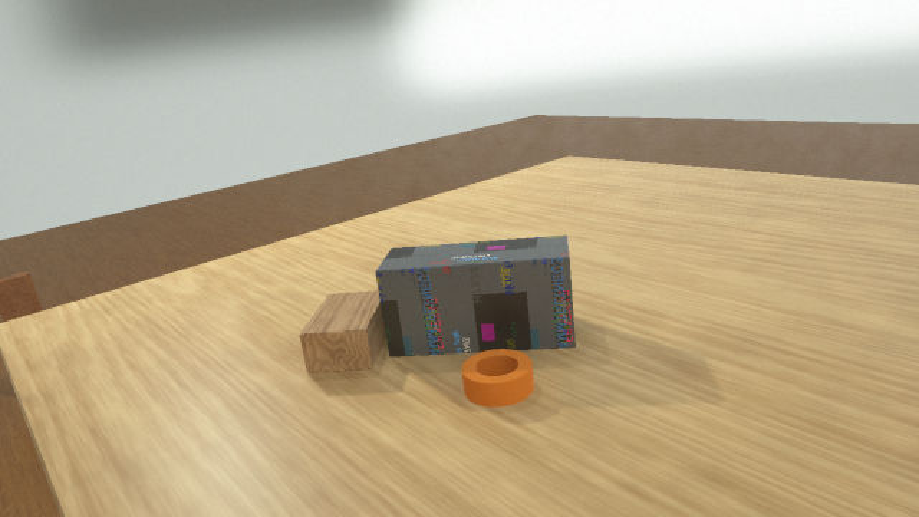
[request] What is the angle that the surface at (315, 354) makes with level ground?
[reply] 90 degrees
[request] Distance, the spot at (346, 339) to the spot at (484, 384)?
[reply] 13.4 centimetres
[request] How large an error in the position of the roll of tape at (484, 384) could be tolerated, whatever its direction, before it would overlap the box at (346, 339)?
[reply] 8.8 centimetres
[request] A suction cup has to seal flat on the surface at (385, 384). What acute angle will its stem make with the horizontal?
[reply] 90 degrees
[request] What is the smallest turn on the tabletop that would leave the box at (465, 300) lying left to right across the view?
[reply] 7 degrees
